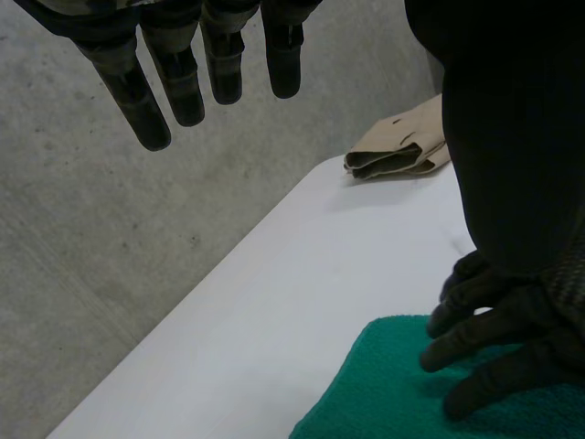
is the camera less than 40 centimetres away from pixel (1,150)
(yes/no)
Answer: No.
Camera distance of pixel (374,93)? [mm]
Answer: Approx. 1243 millimetres.
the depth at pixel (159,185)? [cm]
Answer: Approx. 69.7 centimetres.
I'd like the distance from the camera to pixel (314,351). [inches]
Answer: Approx. 15.1 inches.
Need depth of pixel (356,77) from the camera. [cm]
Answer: Approx. 117.8 centimetres.
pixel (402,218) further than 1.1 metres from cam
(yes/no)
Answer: No.
